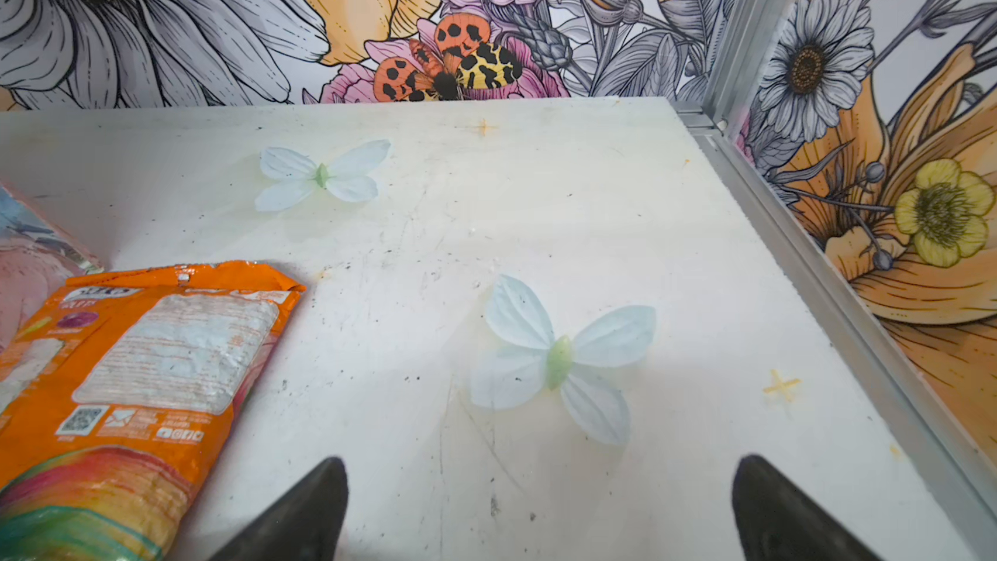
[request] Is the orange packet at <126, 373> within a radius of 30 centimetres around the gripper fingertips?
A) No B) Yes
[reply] B) Yes
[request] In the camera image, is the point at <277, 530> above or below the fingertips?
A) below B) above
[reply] A) below
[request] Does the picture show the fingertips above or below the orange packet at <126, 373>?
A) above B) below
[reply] B) below
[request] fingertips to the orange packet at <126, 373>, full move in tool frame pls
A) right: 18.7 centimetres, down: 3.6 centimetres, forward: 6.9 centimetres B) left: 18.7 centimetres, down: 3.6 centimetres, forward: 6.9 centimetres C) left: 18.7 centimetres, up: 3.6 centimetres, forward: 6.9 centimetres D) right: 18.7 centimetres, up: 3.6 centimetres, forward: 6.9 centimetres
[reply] B) left: 18.7 centimetres, down: 3.6 centimetres, forward: 6.9 centimetres
